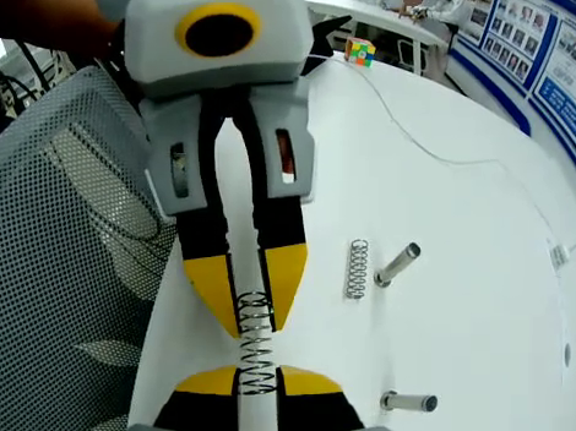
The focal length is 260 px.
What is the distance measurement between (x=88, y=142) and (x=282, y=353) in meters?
0.224

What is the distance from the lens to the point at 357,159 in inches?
11.99

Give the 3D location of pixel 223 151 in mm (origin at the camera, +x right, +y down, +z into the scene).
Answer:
(-73, -76, 289)

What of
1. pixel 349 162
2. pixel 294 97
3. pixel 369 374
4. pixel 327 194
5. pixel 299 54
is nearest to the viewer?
pixel 299 54

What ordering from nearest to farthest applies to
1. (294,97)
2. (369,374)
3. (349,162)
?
1. (294,97)
2. (369,374)
3. (349,162)

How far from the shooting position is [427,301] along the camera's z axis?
0.208 meters

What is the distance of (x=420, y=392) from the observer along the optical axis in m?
0.159

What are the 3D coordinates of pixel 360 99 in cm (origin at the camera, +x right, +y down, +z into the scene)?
(12.9, -20.2, 40.5)

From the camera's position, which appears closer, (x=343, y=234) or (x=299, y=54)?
(x=299, y=54)

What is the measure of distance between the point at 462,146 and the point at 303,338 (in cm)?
43.1

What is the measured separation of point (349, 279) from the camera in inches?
8.31

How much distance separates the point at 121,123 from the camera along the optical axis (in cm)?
17.4

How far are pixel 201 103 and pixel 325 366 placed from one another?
190mm

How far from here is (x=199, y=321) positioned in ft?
0.585

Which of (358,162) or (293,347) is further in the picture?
(358,162)

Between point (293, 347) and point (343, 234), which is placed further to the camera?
point (343, 234)

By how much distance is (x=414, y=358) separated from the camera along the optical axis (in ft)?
0.580

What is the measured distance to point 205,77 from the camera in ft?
0.317

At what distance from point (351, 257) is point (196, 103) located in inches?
6.93

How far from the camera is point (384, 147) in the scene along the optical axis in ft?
1.080

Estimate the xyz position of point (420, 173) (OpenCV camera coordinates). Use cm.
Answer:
(17.8, -6.0, 31.0)

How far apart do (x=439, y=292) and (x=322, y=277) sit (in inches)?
4.84

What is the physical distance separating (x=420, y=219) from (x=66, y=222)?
338mm
